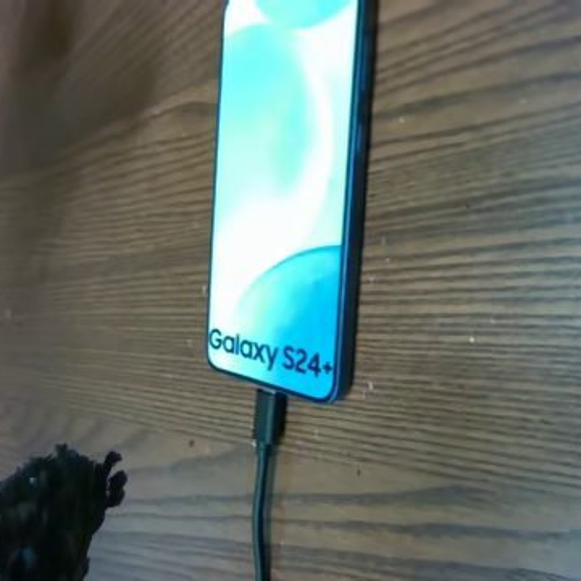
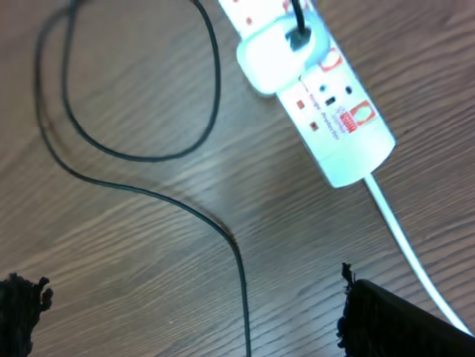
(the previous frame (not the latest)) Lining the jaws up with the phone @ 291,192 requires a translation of 2.6 cm to the left and 2.2 cm up.
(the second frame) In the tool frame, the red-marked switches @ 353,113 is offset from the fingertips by 13.4 cm to the right, 0.7 cm up and 19.9 cm forward.
